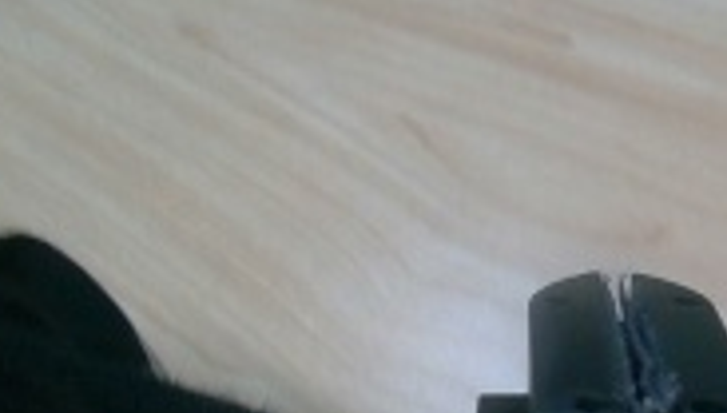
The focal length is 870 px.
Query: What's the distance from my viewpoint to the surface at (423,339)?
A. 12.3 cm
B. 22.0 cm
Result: B
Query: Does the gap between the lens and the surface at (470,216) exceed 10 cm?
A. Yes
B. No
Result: A
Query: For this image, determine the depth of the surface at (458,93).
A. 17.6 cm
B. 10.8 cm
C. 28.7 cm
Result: C
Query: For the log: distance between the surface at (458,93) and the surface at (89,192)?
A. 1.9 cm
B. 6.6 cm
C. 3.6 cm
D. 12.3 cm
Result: D
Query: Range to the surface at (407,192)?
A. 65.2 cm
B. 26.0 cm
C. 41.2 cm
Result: B
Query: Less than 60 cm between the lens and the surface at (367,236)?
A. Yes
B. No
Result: A
